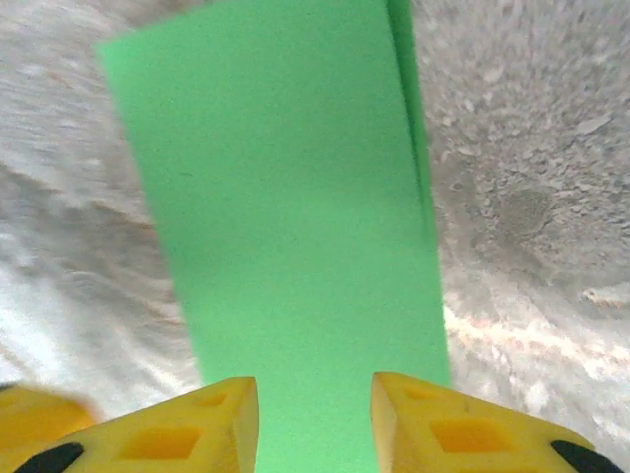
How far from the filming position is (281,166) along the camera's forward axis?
0.132 m

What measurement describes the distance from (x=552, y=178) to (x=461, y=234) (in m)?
0.025

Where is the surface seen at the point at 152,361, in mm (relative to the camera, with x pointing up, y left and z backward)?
(-56, 73, -200)

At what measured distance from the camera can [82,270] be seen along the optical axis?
20.0 centimetres

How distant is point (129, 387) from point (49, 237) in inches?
3.20

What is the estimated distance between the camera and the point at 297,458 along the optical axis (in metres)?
0.177

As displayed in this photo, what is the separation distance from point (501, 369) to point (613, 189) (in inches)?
2.19

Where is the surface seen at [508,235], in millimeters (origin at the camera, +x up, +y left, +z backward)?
(0, -47, -109)

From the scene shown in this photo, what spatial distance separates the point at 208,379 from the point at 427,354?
9.7cm

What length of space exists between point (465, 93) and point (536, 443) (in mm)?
74

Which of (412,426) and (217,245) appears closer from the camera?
(412,426)

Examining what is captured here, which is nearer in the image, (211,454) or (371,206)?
(211,454)

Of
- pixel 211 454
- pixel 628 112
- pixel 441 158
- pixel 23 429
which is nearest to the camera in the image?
pixel 211 454

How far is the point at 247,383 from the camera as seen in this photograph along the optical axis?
0.085 m

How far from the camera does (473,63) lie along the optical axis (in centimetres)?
9.9

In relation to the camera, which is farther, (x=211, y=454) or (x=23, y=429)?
(x=23, y=429)

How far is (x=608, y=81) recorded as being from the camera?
8.9cm

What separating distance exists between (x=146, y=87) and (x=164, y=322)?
0.309ft

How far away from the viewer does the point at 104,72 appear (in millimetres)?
152

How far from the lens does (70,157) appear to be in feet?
0.579

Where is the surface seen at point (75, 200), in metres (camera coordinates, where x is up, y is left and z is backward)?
(0.015, 0.100, -0.185)

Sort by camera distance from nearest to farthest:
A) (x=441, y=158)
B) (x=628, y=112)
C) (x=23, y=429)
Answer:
(x=628, y=112), (x=441, y=158), (x=23, y=429)

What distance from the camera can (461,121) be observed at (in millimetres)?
105
